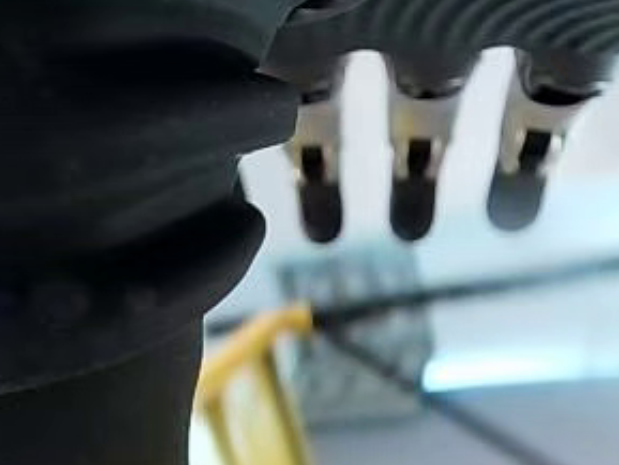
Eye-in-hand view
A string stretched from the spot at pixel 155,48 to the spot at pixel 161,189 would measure 13 millimeters.
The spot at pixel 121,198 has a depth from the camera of 60 millimeters.
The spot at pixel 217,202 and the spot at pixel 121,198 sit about 15 millimeters from each other.
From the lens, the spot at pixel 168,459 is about 76 millimeters away.
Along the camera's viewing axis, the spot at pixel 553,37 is 111 millimeters out.
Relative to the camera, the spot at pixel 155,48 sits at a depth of 59 millimeters.
